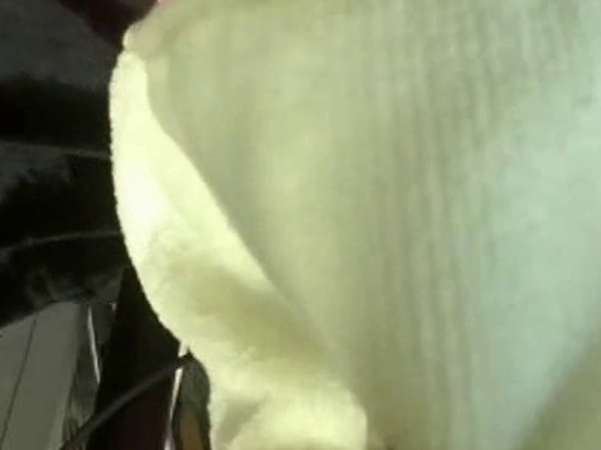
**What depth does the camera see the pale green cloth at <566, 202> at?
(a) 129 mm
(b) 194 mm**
(a) 129 mm

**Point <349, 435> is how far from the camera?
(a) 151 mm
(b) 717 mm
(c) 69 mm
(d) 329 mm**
(a) 151 mm

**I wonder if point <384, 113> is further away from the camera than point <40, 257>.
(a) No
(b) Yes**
(a) No

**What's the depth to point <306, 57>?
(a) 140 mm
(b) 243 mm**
(a) 140 mm

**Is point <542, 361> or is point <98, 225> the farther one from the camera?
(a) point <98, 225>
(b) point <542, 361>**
(a) point <98, 225>

